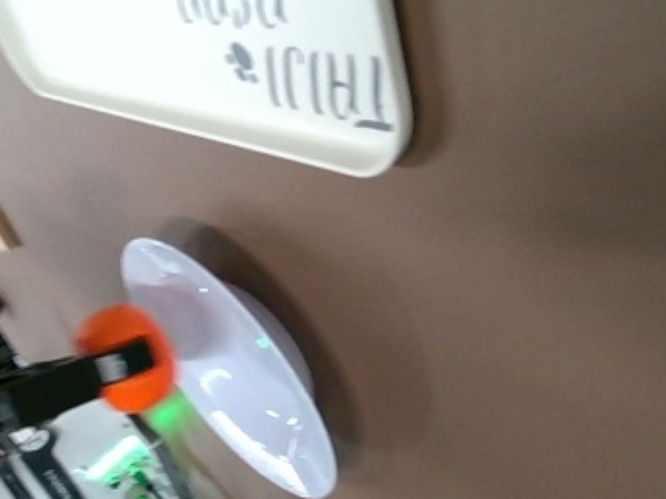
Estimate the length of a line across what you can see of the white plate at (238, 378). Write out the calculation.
Physical span: about 21.4 cm
Opposite edges: (129, 243), (330, 490)
Apparent span = sqrt((330 - 129)^2 + (490 - 243)^2) = 318 px
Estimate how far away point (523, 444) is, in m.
0.364
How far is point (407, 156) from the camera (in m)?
0.304
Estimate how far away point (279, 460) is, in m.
0.565
